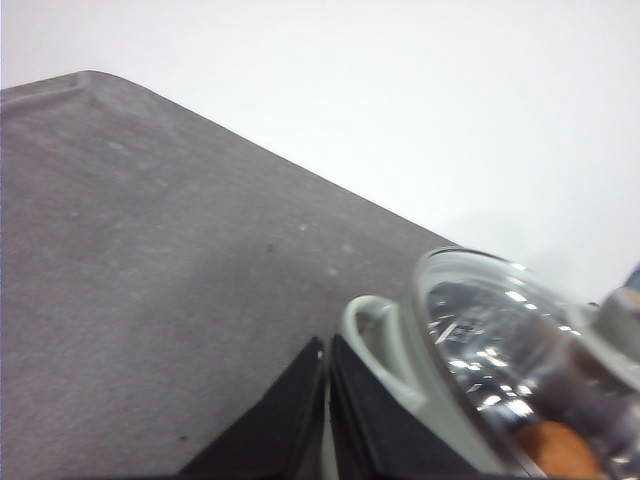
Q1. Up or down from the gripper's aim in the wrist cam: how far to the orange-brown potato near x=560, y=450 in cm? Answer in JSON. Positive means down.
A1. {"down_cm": 14.1}

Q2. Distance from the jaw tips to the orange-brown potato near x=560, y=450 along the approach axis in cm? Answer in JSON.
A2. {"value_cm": 10.6}

